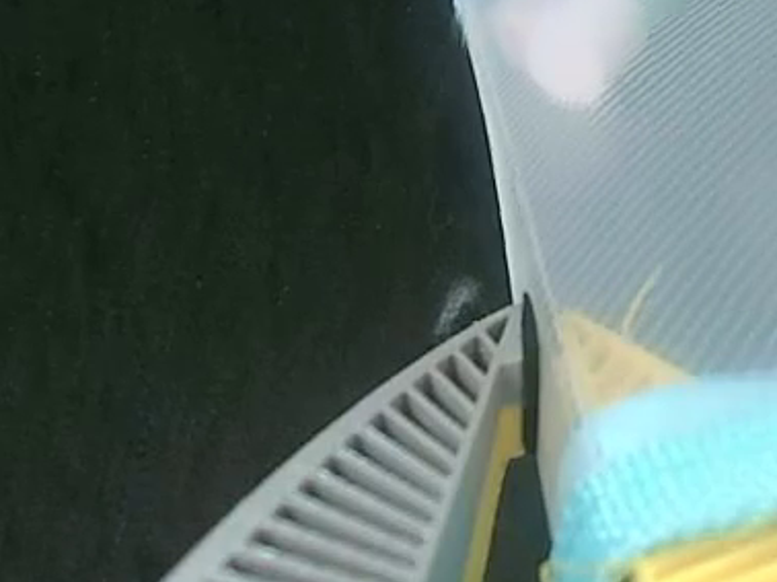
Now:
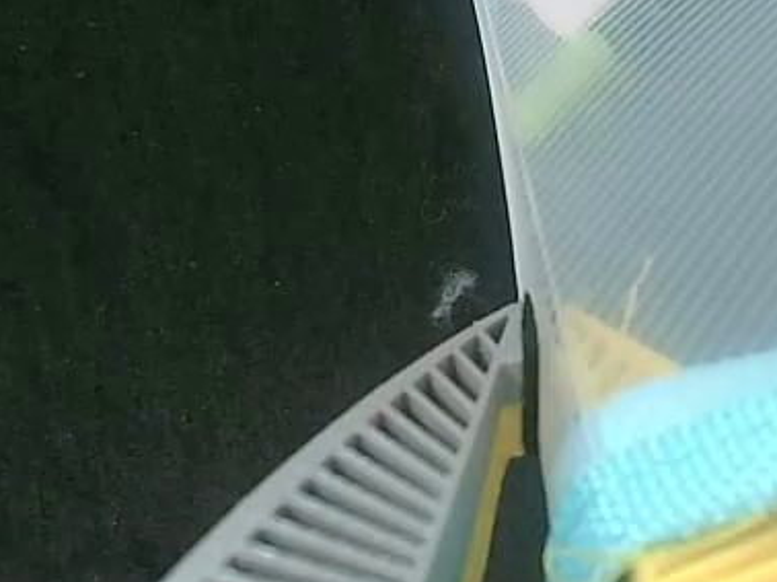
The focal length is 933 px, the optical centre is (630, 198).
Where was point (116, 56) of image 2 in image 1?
[129, 66]
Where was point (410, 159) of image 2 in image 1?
[415, 167]
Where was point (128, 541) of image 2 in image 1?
[135, 543]
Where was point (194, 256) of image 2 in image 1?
[203, 261]
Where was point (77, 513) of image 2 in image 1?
[85, 514]
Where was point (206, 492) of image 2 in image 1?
[212, 494]
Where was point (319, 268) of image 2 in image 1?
[325, 273]
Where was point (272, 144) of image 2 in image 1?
[280, 152]
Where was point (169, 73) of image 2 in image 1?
[181, 82]
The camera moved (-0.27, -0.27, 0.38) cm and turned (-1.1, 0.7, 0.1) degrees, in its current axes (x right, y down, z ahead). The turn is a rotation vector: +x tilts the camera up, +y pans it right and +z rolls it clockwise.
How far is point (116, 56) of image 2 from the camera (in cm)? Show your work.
Same point in image 1: (129, 66)
Lens distortion: small
Corrected for the turn = (129, 66) rotated by (1.1, -0.7, -0.1) degrees = (112, 48)
Shift in y = 48 - 56 = -8 px, too small to triangulate
Estimated depth: about 25.7 cm
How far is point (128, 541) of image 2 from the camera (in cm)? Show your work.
Same point in image 1: (135, 543)
Lens distortion: small
Corrected for the turn = (135, 543) rotated by (1.1, -0.7, -0.1) degrees = (124, 526)
Shift in y = 526 - 541 = -15 px
Pixels from centre = 526 - 198 = 328 px
Depth = (focal length * move down - pixels from centre * move ahead) / shift = (933 * (-0.27) - 328 * 0.38) / (-15) = (-251.91 - 124.64) / (-15) = -376.55 / (-15) = 25.1 cm
